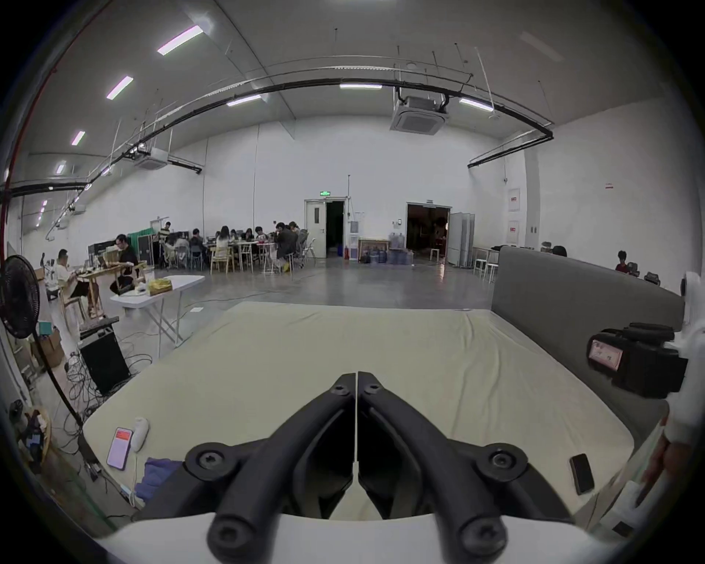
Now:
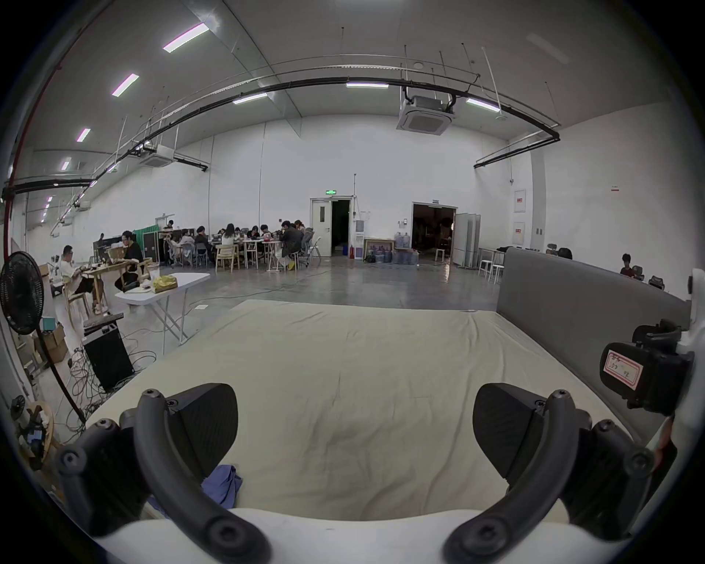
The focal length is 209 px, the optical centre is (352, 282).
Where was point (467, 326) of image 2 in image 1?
[462, 325]
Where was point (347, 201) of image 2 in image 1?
[341, 202]
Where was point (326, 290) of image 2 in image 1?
[321, 291]
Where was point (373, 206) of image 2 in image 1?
[368, 207]
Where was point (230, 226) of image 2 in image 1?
[225, 228]
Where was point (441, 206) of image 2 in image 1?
[436, 206]
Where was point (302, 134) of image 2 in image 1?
[295, 136]
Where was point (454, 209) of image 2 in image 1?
[448, 209]
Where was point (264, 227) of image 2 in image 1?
[259, 229]
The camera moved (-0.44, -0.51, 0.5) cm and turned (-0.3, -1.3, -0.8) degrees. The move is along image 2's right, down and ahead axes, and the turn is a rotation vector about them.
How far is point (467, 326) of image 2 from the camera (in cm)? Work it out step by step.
Match in image 1: (462, 325)
Lens distortion: too large to triangulate
Estimated depth ≈ 116.6 cm
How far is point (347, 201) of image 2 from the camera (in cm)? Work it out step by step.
Match in image 1: (341, 202)
Lens distortion: small
Without the rotation = (341, 202) rotated by (0.3, 1.3, 0.8) degrees = (347, 201)
Shift in x = 347 − 347 = 0 px, too small to triangulate
Estimated depth ≈ 679.1 cm
